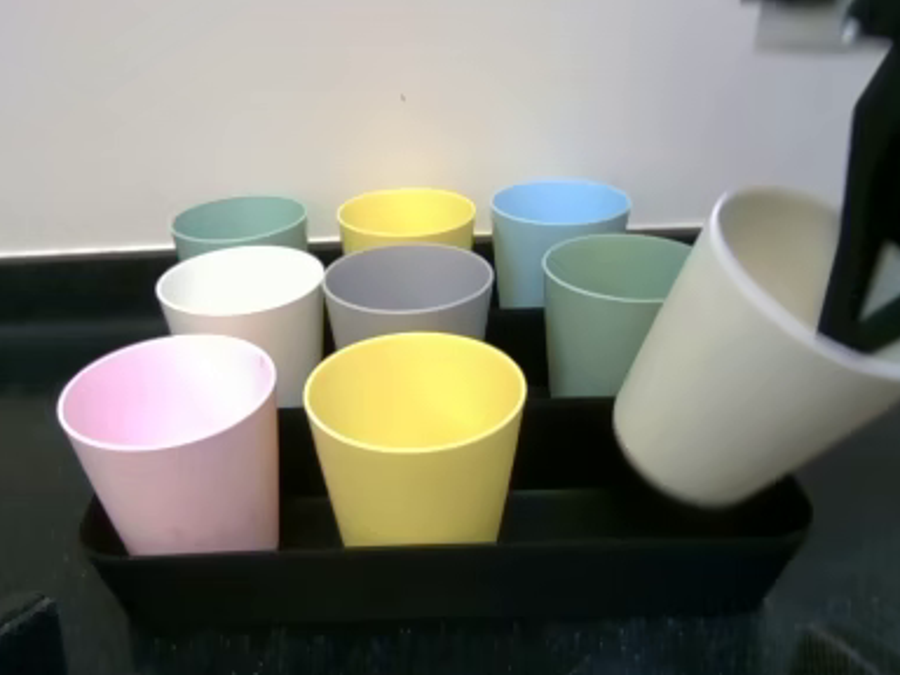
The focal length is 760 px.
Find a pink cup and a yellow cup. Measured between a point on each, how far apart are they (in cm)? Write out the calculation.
Pink cup: at (169, 404), depth: about 28.9 cm
Yellow cup: at (413, 399), depth: about 29.2 cm
Offset in the image plane: about 9.3 cm
Depth offset = 29.2 - 28.9 = 0.3 cm
Straight-line distance = sqrt(offset in the image plane^2 + depth offset^2) = sqrt(9.3^2 + 0.3^2) = 9.3 cm
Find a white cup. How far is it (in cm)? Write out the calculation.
Pixel: (746, 392)
Opposite edges: (675, 287), (843, 436)
Size in the image = sqrt((843 - 675)^2 + (436 - 287)^2) = 225 px
Actual size: about 6.5 cm
Distance = focal length * actual size / size in the image = 760 * 6.5 / 225 = 22.0 cm
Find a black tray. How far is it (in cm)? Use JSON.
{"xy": [605, 549], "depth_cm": 25.4}
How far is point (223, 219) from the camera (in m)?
0.43
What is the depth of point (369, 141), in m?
0.45
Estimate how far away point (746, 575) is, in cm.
26.3
